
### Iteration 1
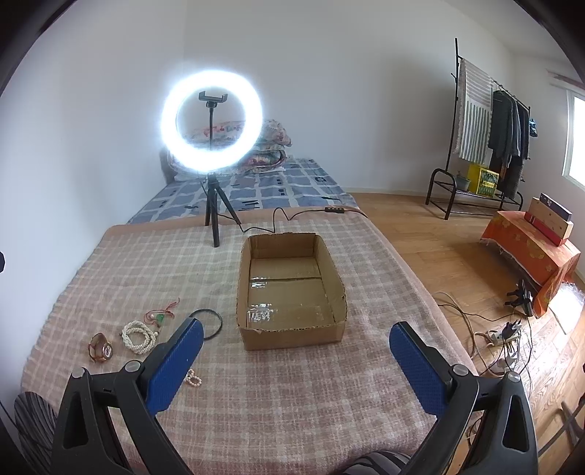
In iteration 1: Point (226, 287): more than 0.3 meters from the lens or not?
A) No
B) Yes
B)

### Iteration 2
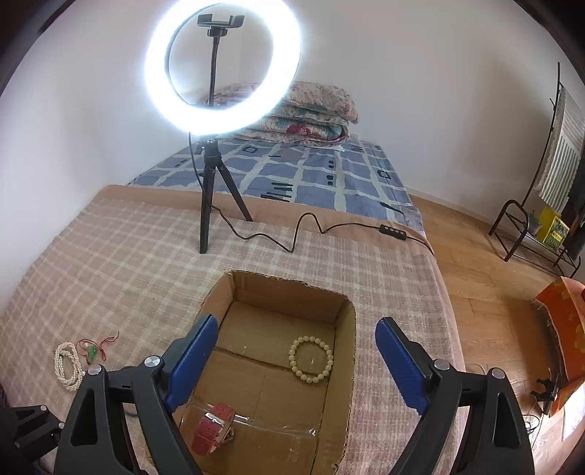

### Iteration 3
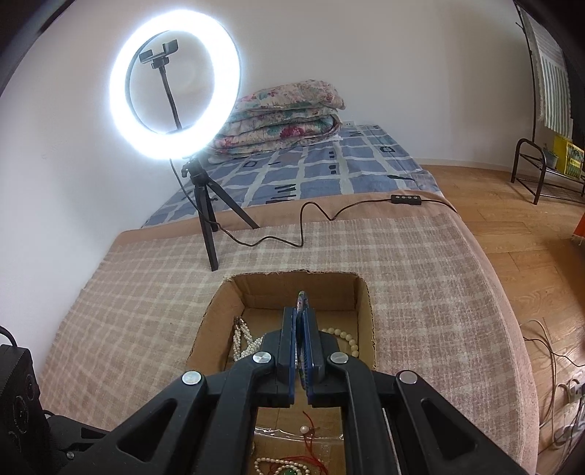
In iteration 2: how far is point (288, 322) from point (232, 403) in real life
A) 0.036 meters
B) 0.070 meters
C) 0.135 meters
C)
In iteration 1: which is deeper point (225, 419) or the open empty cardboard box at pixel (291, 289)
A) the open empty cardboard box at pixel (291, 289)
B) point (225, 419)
A)
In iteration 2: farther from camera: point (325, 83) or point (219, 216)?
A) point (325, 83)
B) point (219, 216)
A)
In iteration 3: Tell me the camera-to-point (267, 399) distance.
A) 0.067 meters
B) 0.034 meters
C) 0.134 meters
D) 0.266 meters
A)
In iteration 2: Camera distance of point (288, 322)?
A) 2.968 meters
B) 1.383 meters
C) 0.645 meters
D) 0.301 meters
D)
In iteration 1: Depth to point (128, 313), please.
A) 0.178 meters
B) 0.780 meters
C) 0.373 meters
C)
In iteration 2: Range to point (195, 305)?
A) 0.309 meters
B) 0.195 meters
A)
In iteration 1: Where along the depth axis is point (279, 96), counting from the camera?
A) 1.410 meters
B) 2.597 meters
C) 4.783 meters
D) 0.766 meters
A)
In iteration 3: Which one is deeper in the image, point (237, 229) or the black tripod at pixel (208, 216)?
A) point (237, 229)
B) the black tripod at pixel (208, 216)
A)
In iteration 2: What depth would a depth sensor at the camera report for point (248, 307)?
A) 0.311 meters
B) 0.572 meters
A)
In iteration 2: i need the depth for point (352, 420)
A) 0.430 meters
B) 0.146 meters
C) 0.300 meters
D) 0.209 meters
D)
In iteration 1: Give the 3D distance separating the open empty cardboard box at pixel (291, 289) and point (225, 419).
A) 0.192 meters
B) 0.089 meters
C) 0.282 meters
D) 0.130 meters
C)
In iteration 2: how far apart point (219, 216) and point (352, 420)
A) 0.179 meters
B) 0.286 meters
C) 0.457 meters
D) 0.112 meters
C)
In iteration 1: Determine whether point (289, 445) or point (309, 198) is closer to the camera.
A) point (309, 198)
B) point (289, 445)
B)
